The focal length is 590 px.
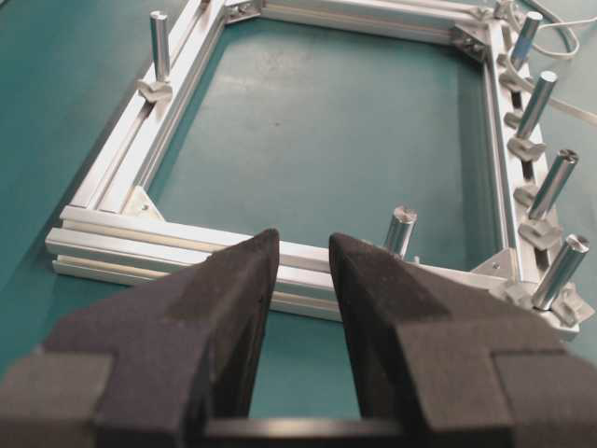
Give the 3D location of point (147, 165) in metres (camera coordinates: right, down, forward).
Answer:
(-0.098, -0.038, 0.411)

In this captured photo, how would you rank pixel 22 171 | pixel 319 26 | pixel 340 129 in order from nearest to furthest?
pixel 22 171 → pixel 340 129 → pixel 319 26

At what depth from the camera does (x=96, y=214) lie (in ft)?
1.180

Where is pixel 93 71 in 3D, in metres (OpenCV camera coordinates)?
(-0.169, -0.128, 0.510)

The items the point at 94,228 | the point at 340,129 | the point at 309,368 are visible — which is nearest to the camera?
the point at 309,368

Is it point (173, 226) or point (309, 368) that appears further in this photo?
point (173, 226)

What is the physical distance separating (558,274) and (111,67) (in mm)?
395

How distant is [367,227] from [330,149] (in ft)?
0.271

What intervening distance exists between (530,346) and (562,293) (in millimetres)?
292

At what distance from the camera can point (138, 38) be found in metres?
0.551

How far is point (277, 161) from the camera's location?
44.7 centimetres

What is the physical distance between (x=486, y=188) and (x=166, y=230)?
0.239 metres

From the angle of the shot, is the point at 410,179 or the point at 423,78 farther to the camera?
the point at 423,78

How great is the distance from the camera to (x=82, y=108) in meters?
0.474

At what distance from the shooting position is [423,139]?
18.79 inches

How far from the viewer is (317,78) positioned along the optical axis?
0.526 meters

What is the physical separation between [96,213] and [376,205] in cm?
18.9

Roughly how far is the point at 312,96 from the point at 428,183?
0.432ft

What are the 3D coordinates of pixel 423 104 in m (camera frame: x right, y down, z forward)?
(0.115, -0.100, 0.511)

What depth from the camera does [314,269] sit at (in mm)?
349

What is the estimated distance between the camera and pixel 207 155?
0.446m

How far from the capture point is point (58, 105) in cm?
47.5

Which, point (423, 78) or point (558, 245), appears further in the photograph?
point (423, 78)
